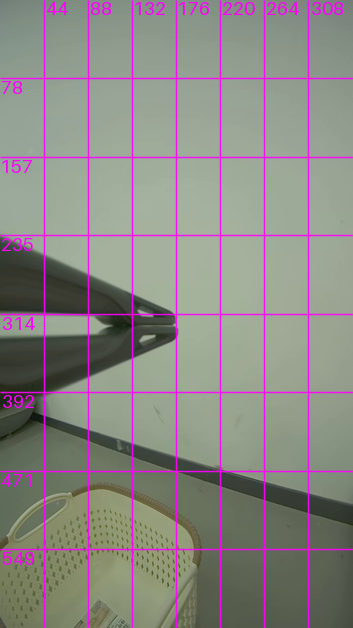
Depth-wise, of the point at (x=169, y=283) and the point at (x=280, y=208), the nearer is the point at (x=280, y=208).
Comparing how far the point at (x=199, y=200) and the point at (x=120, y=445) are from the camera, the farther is the point at (x=120, y=445).
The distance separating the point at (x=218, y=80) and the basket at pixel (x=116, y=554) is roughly 93.9 cm.
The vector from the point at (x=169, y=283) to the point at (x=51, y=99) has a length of 63.0 cm.
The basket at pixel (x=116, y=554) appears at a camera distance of 43.4 cm.
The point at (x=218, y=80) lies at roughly 46.3 cm from the camera.
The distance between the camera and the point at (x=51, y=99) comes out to 65.2 cm.
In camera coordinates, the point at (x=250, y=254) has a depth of 50.1 cm.
